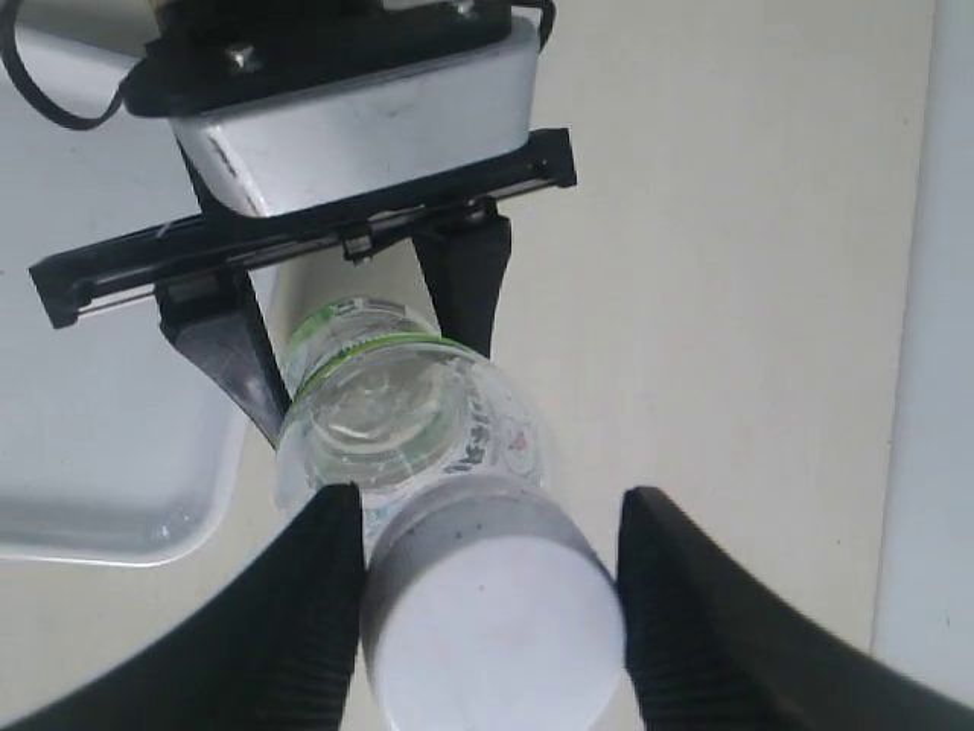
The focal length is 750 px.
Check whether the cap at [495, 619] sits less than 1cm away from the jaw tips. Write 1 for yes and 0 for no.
0
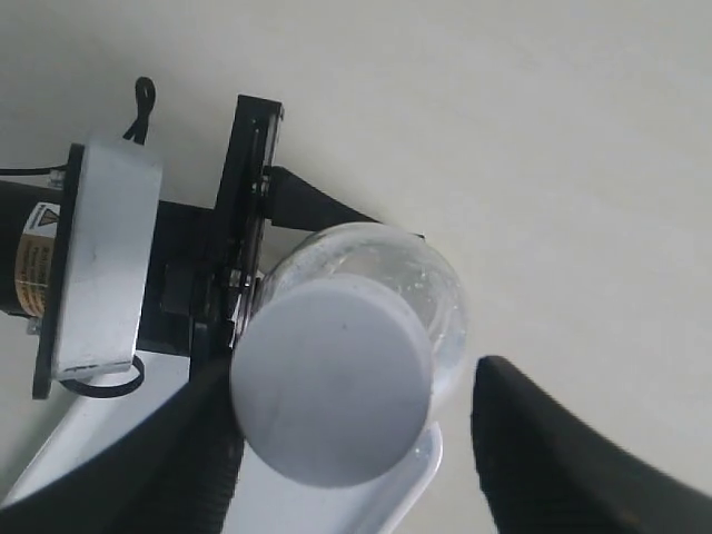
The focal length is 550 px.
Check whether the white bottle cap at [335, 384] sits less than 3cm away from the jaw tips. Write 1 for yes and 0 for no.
1
